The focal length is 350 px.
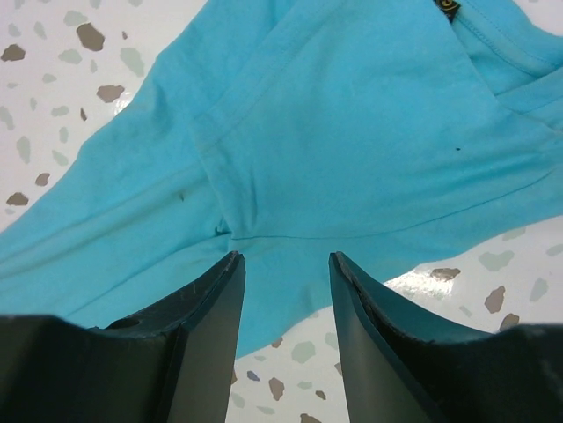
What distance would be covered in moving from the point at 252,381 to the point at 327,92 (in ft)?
0.742

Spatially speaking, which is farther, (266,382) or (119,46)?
(266,382)

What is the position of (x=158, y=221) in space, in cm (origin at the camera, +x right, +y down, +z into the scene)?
(-9.7, 0.3, 25.8)

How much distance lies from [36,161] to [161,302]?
0.795ft

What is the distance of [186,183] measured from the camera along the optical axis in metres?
0.245

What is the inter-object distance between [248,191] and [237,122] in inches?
1.85

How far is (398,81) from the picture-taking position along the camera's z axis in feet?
0.717

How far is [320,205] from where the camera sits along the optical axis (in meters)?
0.239

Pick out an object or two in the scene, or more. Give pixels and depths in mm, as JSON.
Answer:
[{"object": "flat cloth", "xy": [352, 132], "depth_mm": 226}]

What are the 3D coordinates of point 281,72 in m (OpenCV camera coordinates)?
(-0.005, -0.093, 0.222)

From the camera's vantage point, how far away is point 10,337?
0.107 feet

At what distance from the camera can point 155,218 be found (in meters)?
0.258

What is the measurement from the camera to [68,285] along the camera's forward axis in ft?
0.916

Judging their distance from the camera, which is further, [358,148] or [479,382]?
[358,148]

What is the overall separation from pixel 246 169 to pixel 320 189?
5.2 cm

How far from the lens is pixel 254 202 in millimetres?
242

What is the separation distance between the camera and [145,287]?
10.64 inches

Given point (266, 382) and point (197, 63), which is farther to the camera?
point (266, 382)
